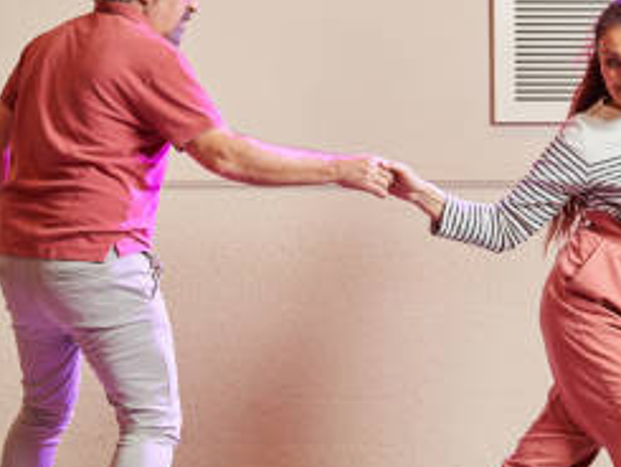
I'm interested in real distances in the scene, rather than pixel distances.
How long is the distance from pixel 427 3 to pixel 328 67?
32 cm

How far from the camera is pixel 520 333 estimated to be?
3771 millimetres

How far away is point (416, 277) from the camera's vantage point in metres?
3.79

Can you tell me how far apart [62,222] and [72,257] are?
71mm

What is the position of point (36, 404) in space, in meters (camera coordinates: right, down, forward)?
(-0.57, 0.36, 2.97)

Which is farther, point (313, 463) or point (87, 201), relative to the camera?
point (313, 463)

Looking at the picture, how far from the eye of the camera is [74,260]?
2664 millimetres

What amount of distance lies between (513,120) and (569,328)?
1264 millimetres

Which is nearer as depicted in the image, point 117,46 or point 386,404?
point 117,46

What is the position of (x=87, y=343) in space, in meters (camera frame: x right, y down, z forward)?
(-0.43, 0.21, 2.72)

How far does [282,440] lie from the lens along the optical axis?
3802 mm

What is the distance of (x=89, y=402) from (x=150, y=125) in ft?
4.35

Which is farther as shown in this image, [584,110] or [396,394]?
[396,394]

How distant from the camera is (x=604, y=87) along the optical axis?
2.71 metres

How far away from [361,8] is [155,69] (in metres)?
1.25

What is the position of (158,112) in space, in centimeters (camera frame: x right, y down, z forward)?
(-29, -23, 266)

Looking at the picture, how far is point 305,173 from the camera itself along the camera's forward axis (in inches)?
106

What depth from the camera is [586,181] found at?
257 centimetres

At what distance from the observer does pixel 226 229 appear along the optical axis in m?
3.82

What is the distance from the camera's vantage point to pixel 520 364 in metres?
3.77

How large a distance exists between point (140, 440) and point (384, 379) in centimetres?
120
